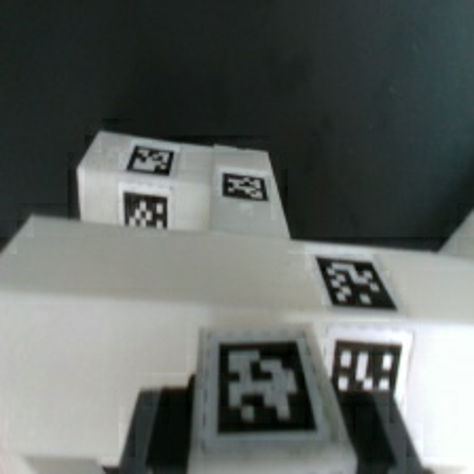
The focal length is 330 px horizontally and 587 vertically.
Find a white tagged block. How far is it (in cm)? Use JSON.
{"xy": [246, 197], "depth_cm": 14.3}
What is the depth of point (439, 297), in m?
0.105
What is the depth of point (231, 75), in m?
0.177
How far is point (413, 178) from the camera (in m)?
0.194
